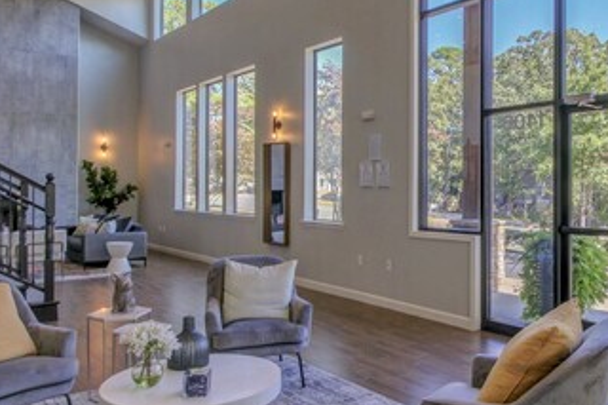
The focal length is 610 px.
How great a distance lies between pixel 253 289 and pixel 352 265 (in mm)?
3101

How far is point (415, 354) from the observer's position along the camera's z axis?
509cm

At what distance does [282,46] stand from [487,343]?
5.52 meters

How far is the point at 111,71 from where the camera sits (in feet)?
46.7

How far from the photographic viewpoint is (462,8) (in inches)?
239

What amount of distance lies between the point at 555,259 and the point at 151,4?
11256mm

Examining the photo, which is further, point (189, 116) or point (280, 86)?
point (189, 116)

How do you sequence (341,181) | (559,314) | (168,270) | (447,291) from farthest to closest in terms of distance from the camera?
(168,270)
(341,181)
(447,291)
(559,314)

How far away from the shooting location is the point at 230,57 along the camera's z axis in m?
10.6

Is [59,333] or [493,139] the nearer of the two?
[59,333]

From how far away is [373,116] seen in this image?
7.18 m

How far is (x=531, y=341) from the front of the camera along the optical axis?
2.34 meters

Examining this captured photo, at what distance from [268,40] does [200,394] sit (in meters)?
7.30

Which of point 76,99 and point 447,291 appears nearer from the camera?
point 447,291

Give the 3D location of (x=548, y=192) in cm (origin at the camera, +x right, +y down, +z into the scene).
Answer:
(219, -9, 520)

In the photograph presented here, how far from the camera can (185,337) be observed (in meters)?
3.25

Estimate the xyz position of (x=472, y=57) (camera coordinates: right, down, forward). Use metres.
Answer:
(1.71, -1.47, 5.99)

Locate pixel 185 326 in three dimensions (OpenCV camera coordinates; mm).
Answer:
(-579, 626, 3284)

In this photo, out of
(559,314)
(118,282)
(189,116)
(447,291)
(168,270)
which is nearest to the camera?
(559,314)

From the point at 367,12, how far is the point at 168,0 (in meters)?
7.28

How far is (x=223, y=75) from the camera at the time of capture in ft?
35.9

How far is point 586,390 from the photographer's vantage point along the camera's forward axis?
2.16 meters

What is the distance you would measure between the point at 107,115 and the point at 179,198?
2.83 metres
